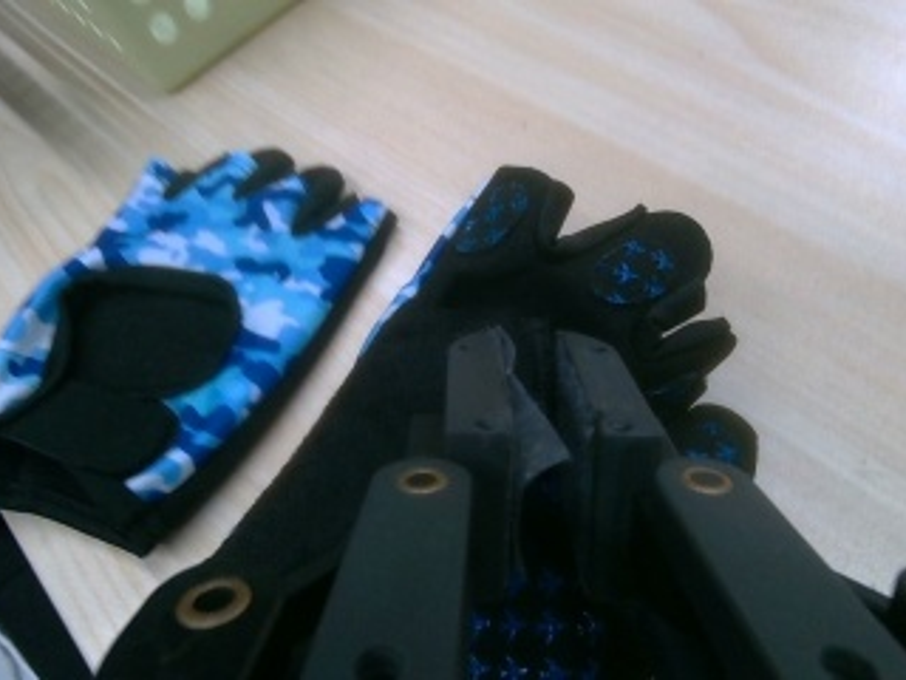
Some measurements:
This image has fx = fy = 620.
Estimate how far from the lens the glove at (x=154, y=344) is. [metres]
=> 0.161
How long is the glove at (x=154, y=344), as best you can tell, in metres?
=> 0.117
